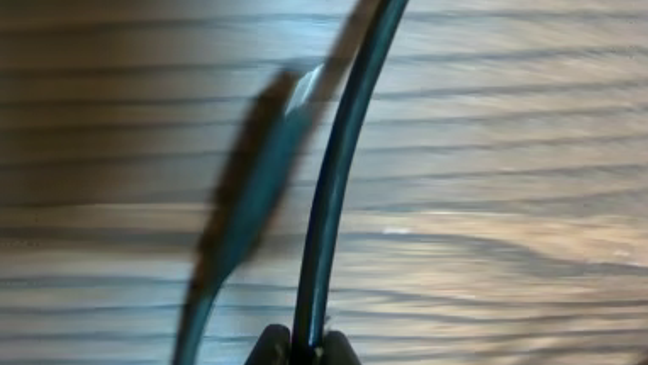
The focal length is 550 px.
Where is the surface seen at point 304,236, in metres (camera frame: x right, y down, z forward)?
(-0.004, 0.011, 0.115)

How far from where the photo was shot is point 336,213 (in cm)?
10.8

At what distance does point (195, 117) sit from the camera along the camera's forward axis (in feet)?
0.33

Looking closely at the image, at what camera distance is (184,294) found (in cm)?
11.1

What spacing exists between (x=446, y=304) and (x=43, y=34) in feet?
0.33

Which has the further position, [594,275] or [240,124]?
[594,275]

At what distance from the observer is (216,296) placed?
0.372 feet

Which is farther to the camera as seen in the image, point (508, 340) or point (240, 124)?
point (508, 340)

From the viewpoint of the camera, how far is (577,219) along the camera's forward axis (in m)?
0.13

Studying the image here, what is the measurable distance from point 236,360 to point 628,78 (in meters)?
0.11

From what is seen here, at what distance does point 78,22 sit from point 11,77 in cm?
1.5

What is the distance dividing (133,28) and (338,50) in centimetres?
3.7

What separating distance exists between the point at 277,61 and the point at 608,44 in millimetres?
74

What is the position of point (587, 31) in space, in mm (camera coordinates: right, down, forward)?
(57, -33, 118)

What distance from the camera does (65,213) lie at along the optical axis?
0.10 metres

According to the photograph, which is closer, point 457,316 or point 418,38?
point 418,38

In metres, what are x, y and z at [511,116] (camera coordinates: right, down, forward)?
(0.040, -0.014, 0.119)

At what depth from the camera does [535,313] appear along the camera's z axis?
138 mm

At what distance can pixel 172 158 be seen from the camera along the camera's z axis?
10.2 cm

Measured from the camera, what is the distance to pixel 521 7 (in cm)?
11.2

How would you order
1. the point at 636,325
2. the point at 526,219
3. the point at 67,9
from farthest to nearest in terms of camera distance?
the point at 636,325 → the point at 526,219 → the point at 67,9

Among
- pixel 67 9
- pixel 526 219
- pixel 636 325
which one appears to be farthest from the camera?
pixel 636 325

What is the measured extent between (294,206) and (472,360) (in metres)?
0.06
